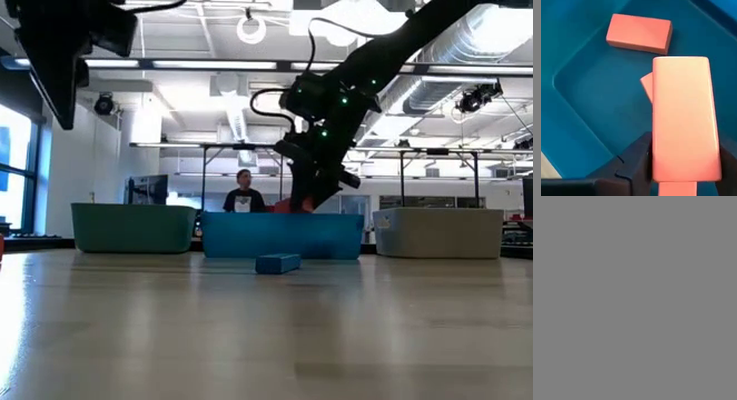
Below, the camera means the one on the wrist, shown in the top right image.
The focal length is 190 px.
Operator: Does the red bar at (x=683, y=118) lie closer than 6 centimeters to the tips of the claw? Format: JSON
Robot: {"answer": true}
